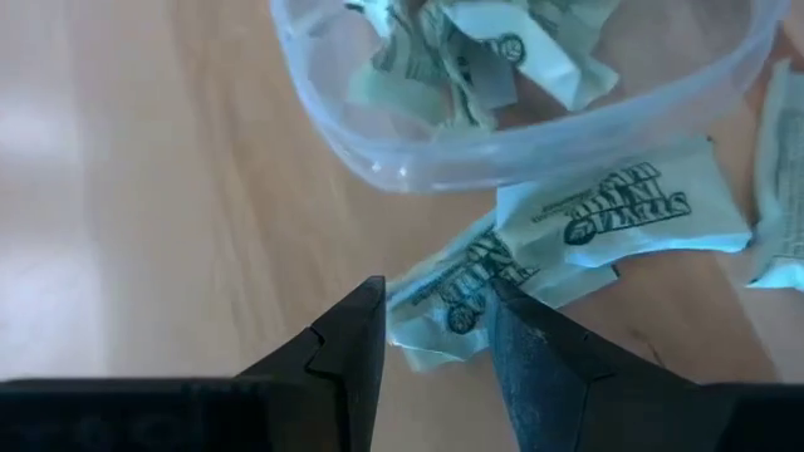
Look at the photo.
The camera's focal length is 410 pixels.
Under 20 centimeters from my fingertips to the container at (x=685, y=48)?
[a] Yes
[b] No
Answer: [a]
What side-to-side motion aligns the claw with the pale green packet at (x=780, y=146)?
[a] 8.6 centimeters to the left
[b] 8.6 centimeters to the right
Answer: [b]
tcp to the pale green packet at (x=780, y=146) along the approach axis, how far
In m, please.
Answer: 0.008 meters.
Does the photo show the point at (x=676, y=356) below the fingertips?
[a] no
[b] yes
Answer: [b]
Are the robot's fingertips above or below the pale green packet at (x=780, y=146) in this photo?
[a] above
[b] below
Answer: [b]
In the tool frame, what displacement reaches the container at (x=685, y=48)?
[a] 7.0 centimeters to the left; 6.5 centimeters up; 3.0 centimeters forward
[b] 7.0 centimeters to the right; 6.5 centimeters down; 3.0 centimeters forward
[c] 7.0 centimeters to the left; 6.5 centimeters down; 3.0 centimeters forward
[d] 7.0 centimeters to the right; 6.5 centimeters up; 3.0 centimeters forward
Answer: [d]
